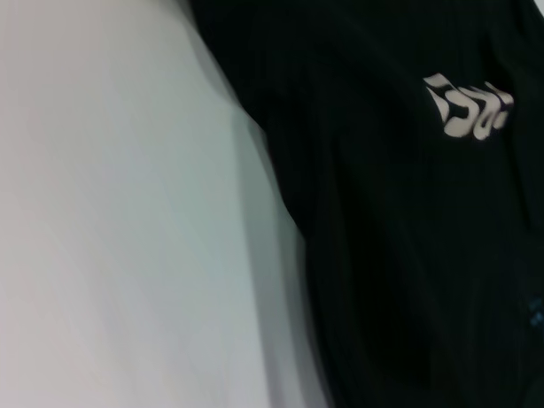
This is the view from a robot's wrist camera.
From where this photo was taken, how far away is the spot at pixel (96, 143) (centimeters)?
20.9 centimeters.
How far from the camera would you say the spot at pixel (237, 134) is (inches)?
10.1 inches.
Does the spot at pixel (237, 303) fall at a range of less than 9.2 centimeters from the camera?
No.
